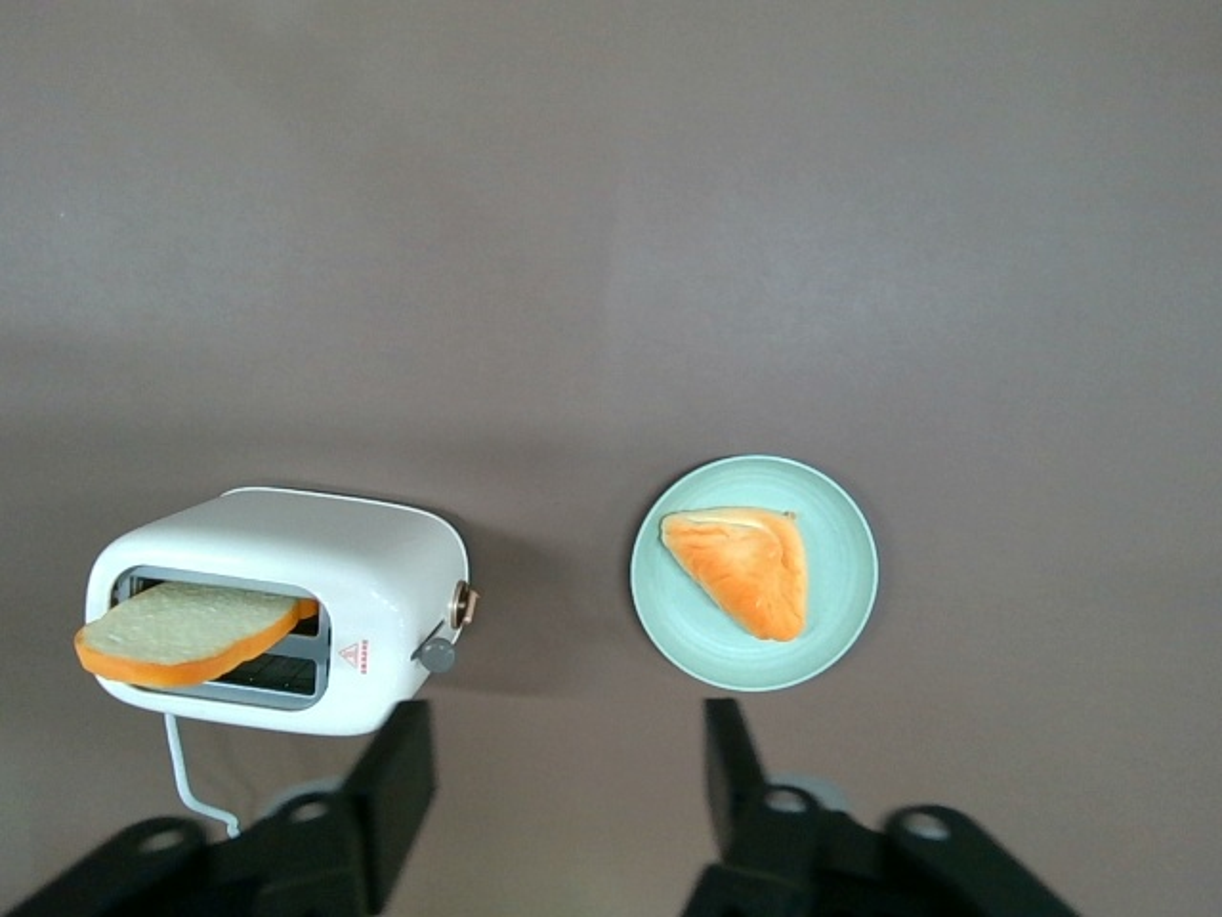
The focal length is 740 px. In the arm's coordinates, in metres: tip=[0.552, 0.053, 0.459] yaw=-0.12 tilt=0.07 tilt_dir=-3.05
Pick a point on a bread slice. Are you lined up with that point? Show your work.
Bread slice: at (176, 635)
Where the gripper would land: (646, 446)
Error right in the image ≈ -0.274 m
Error up in the image ≈ -0.084 m
Image right, in the arm's axes = (cos(yaw), sin(yaw)) = (cos(-0.12), sin(-0.12)) = (0.993, -0.120)
Image up, in the arm's axes = (-sin(yaw), cos(yaw)) = (0.120, 0.993)
Move = error right × image right + error up × image up = -0.274 × (0.993, -0.120) + (-0.084) × (0.120, 0.993) = (-0.282, -0.051) m
New position = tip + move = (0.552, 0.053) + (-0.282, -0.051) = (0.270, 0.002) m
Length of the move = √((-0.282)² + (-0.051)²) = 0.287 m
Lined up (within 0.02 m)? 0.287 ≥ 0.02, so no
